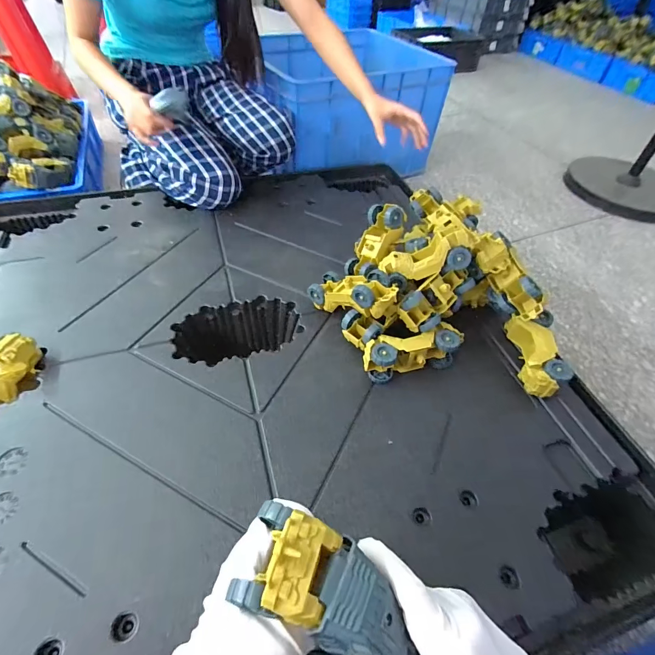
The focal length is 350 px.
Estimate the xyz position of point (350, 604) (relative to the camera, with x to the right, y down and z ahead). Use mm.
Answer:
(14, 166, 210)

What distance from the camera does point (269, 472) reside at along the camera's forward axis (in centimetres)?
47.9

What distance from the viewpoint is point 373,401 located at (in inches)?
21.55

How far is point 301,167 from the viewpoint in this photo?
1019mm

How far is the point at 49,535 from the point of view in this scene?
41.8 centimetres

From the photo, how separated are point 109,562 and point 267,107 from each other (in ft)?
2.96

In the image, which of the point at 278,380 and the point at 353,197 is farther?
the point at 353,197

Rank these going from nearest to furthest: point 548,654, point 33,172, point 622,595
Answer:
point 548,654 < point 622,595 < point 33,172

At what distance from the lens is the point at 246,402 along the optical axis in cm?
54.0

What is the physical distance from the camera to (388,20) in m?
2.22

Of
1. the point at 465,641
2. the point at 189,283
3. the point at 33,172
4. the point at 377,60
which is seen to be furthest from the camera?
the point at 377,60

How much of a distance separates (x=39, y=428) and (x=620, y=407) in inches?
39.41

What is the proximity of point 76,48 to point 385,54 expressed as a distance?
0.92 meters

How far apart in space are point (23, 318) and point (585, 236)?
1392mm

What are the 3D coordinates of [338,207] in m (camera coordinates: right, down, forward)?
(0.027, -0.303, 0.886)

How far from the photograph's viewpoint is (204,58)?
2.938 ft

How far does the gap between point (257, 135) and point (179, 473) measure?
739mm

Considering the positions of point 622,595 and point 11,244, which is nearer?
point 622,595

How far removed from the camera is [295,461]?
1.616 ft

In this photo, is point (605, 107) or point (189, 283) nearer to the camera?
point (189, 283)

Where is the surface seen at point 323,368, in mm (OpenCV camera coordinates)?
(-6, 69, 585)

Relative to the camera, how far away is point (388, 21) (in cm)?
221.9

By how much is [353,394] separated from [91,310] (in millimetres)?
496
